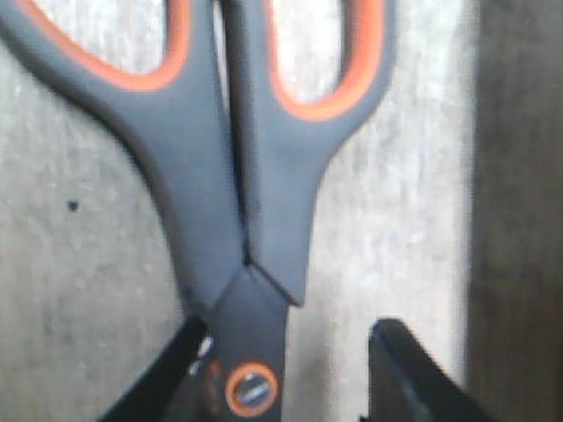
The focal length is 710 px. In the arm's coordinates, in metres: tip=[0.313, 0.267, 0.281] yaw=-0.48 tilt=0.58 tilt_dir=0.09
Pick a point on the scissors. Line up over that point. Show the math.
Scissors: pixel (234, 206)
Going straight down, the gripper lands at: (254, 335)
Offset right in the picture ≈ -0.003 m
Offset up in the picture ≈ 0.025 m
Picture right, in the arm's axes = (cos(yaw), sin(yaw)) = (cos(-0.48), sin(-0.48)) = (0.887, -0.462)
Picture up, in the arm's axes = (-sin(yaw), cos(yaw)) = (0.462, 0.887)
Move = offset right × picture right + offset up × picture up = -0.003 × (0.887, -0.462) + 0.025 × (0.462, 0.887) = (0.009, 0.024) m
Goal = tip + move = (0.313, 0.267) + (0.009, 0.024) = (0.322, 0.291) m
Length of the move = √(0.009² + 0.024²) = 0.026 m
Lined up already (within 0.02 m)? 0.026 ≥ 0.02, so no
